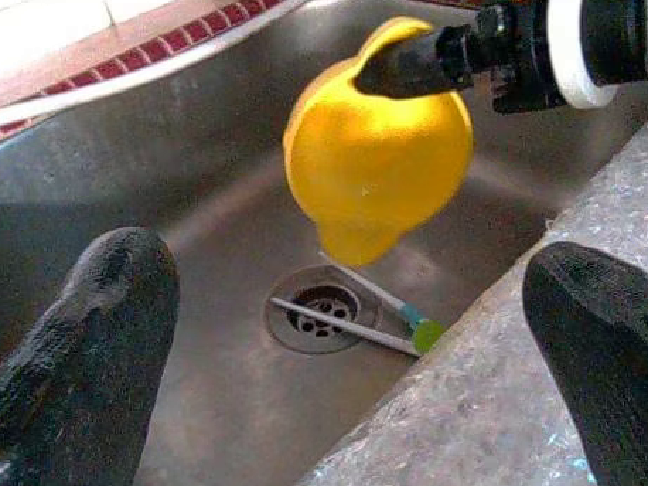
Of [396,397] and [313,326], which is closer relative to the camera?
[396,397]

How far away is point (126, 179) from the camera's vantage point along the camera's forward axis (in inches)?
16.50

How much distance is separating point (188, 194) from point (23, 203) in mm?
131

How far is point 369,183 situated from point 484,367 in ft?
0.74

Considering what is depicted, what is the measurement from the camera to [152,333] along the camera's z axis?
8.7 cm

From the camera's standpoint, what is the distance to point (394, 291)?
0.43m

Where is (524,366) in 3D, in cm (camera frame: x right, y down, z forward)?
(5.0, 3.1, 14.2)

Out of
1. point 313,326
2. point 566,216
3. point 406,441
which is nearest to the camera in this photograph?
point 406,441

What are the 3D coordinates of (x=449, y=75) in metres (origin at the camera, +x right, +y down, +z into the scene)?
(0.059, -0.078, 0.268)

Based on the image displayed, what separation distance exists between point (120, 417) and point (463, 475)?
0.08 m

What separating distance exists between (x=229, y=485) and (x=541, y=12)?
28.9 cm

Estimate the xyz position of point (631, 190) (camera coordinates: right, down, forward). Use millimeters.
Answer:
(101, -17, 186)

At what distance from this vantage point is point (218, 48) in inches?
16.89

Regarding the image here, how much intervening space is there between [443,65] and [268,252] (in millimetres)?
244

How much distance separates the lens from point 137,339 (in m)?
0.08

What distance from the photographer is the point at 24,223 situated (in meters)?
0.37

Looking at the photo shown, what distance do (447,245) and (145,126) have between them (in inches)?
9.85

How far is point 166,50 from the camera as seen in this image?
42.5 centimetres

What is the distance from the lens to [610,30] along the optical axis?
8.83 inches

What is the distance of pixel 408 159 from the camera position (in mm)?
342

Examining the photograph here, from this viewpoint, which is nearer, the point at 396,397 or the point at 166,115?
the point at 396,397

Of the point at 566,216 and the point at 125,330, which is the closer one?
the point at 125,330

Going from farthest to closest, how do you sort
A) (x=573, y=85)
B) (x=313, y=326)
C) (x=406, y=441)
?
(x=313, y=326) → (x=573, y=85) → (x=406, y=441)
